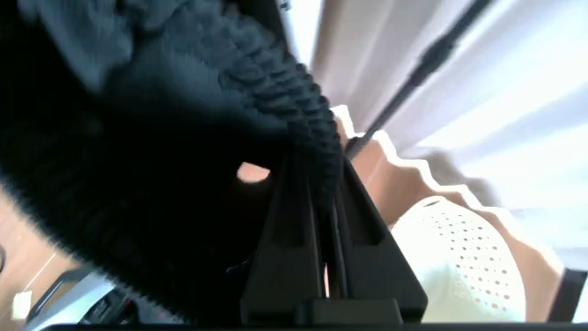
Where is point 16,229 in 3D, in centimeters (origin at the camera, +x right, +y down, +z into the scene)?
(-100.6, 22.8, 108.5)

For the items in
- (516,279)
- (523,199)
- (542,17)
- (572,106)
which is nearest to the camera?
(542,17)

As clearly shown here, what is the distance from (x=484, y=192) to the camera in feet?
3.686

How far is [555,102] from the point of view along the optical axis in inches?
25.35

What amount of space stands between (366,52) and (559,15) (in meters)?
0.469

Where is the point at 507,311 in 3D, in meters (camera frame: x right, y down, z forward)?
(0.616, 0.413, 0.850)

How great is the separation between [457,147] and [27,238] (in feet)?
5.084

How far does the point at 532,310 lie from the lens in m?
1.136

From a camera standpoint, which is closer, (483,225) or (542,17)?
(542,17)

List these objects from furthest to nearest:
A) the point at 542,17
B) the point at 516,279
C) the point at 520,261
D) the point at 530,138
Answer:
the point at 520,261 > the point at 516,279 > the point at 530,138 > the point at 542,17

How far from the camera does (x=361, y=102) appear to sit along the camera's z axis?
108.5 cm

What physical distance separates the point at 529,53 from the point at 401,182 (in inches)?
28.71

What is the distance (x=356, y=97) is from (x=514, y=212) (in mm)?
736

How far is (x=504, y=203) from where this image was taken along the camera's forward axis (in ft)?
3.646

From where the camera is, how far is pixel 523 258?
1190 mm

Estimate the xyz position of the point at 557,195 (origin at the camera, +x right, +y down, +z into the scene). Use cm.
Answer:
(79.8, 8.6, 89.5)

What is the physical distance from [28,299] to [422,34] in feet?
4.740

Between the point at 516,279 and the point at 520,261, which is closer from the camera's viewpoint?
the point at 516,279

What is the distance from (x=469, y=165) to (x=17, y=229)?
5.278ft

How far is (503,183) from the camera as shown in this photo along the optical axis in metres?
0.991

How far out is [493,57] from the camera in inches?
25.24

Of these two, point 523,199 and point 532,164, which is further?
point 523,199

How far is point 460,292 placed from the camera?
1.040 metres
